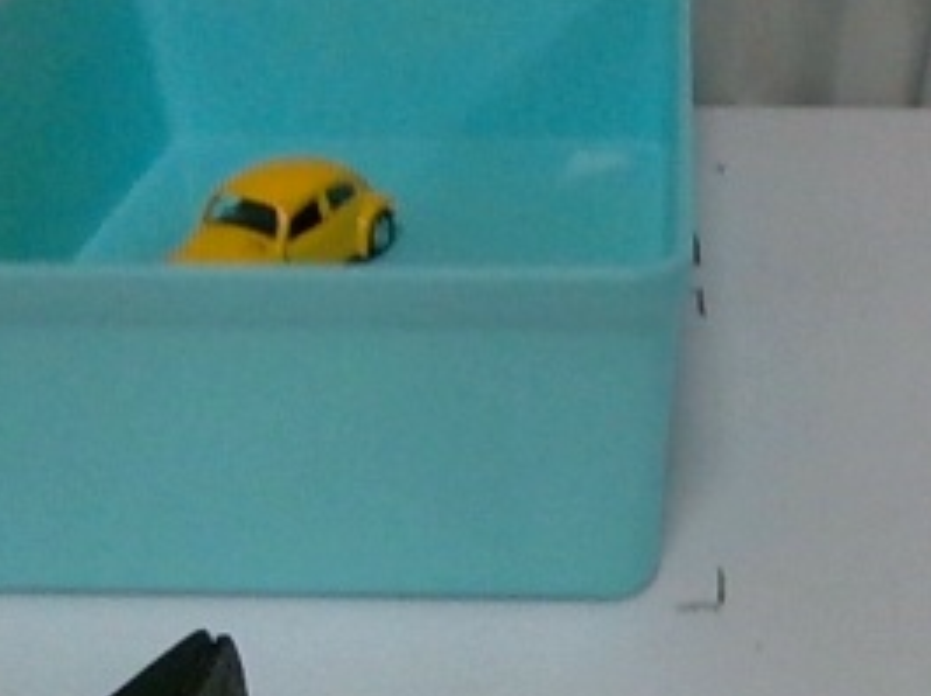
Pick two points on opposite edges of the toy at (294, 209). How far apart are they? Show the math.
Physical size ≈ 7.0 cm
Edges: (204, 209), (393, 209)
Apparent size = 393 − 204 = 189 px
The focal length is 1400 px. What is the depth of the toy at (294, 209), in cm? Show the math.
Depth = focal length × physical size / apparent size = 1400 × 7.0 / 189 = 51.9 cm
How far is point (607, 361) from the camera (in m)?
0.326
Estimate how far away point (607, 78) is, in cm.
62.0
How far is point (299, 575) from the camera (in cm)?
37.4
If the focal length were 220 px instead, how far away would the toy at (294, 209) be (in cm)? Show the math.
Depth = focal length × physical size / apparent size = 220 × 7.0 / 189 = 8.1 cm
